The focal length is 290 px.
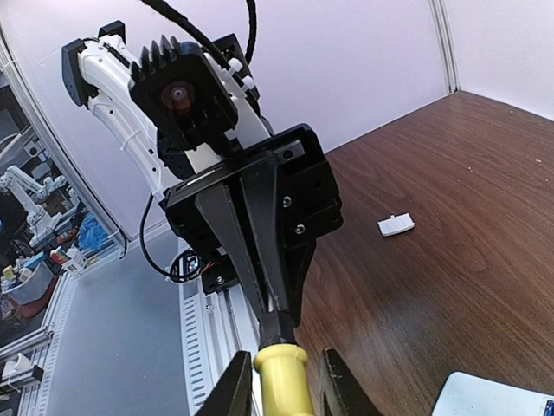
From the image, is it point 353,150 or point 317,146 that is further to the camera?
point 353,150

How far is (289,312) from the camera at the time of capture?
0.108 meters

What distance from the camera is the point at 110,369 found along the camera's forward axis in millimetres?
369

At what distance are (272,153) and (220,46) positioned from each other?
0.108 metres

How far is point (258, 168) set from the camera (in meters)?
0.148

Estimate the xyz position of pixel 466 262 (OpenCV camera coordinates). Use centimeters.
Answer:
(23.0, 7.0, 31.2)

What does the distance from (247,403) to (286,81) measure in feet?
2.025

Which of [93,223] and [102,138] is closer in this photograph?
[102,138]

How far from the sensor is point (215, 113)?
12.8cm

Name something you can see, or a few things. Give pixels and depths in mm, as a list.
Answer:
- yellow handle (281, 381): 75 mm

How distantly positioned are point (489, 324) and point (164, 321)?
44.8cm

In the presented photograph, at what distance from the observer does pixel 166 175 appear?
39.3 centimetres

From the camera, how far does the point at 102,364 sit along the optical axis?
382 mm

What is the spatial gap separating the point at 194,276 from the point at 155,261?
0.474ft

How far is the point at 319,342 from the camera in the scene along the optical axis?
0.312m

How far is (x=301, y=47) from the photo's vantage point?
57.3 centimetres

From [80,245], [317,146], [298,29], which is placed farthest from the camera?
[80,245]

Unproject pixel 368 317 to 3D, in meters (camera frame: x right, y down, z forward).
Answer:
(0.101, 0.129, 0.315)
